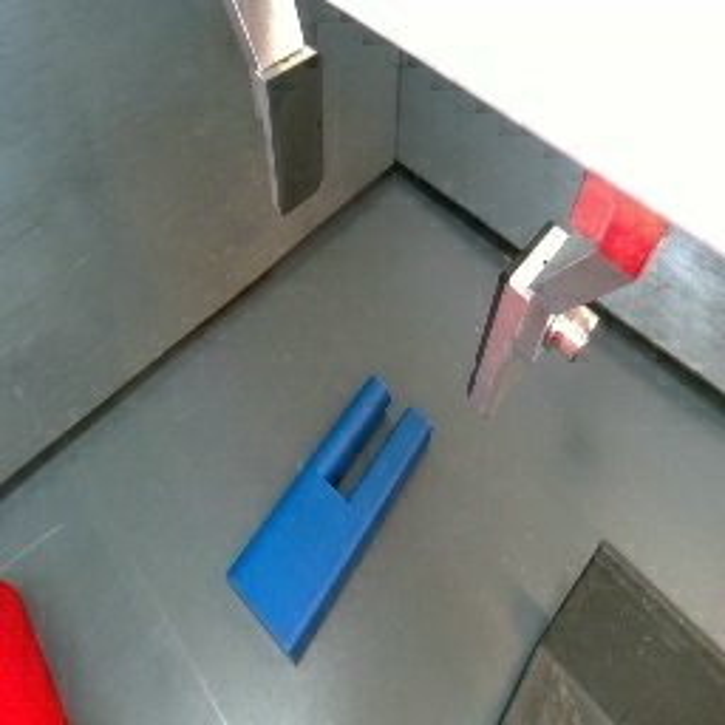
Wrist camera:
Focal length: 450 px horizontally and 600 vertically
Is point (621, 117) farther from the camera than point (103, 443)? No.
point (259, 196) or point (638, 233) nearer to camera Point (638, 233).
From the camera's point of view, is point (120, 60) or point (613, 270) farther away? Point (120, 60).
Find the distance between point (216, 188) and the camera. I need it in meters. ~0.254 m.
Calculate the distance from point (216, 188) to point (613, 270). I need it in meters. ~0.220 m.
